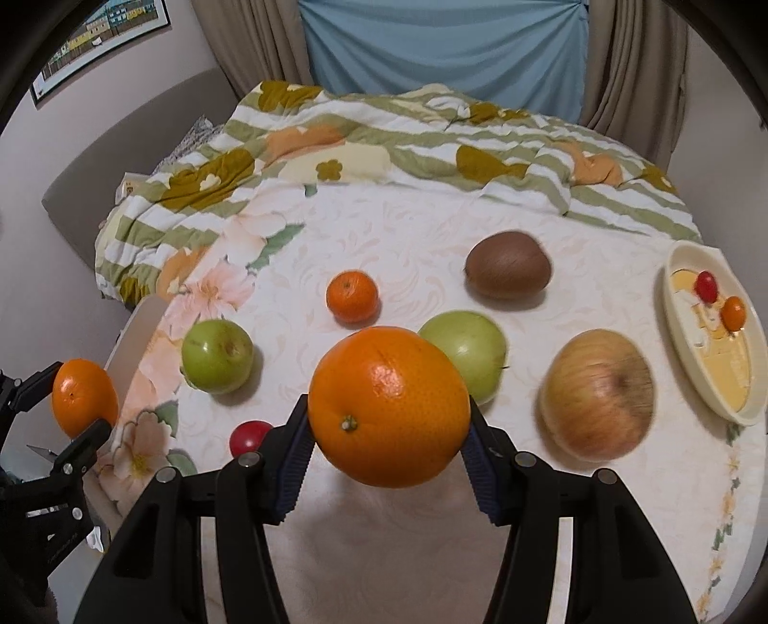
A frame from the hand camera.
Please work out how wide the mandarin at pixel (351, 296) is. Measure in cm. about 3.5 centimetres
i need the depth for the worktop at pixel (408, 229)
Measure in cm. about 25.2 centimetres
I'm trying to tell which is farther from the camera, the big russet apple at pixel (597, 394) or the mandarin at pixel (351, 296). the mandarin
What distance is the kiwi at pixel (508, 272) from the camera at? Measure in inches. about 7.0 inches
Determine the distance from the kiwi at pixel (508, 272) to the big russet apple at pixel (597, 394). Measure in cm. about 10.0 centimetres
